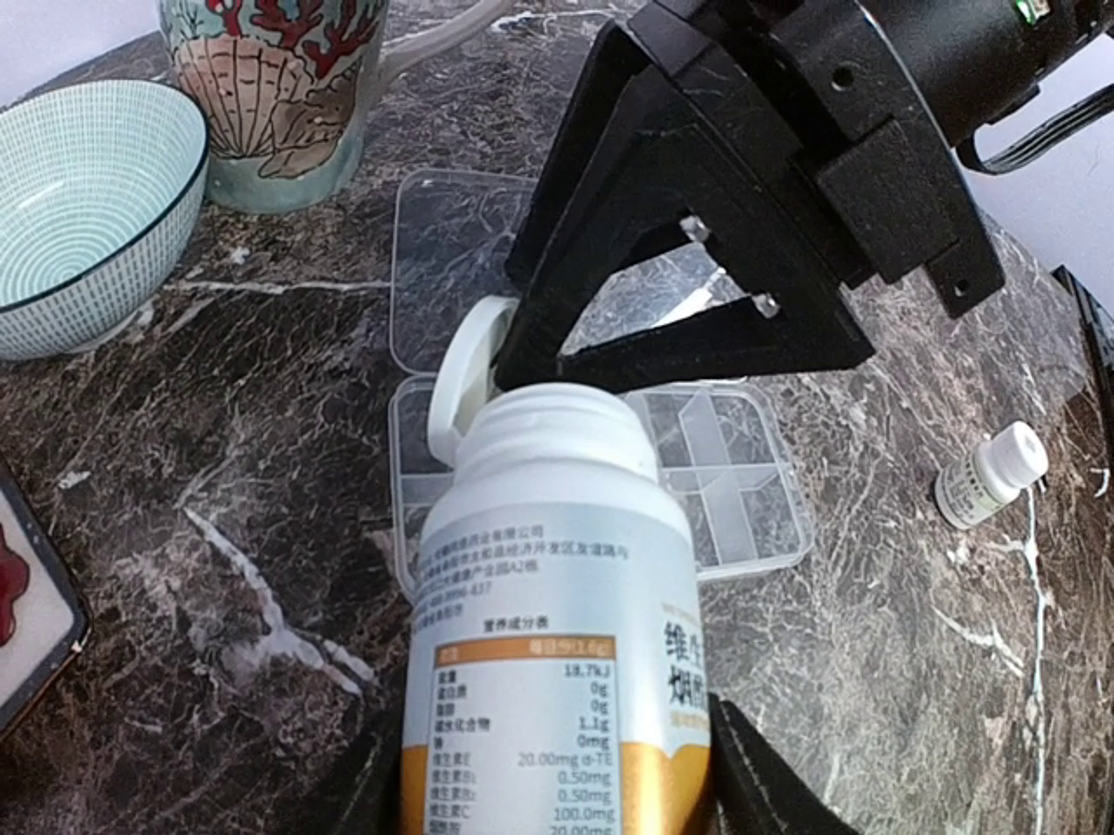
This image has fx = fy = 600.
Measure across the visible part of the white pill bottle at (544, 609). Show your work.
Actual size ≈ 4.3 cm
Edges: (415, 609), (698, 609)
Apparent size = 698 − 415 = 283 px
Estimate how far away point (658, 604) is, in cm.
8.0
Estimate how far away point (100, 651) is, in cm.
11.9
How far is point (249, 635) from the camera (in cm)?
13.5
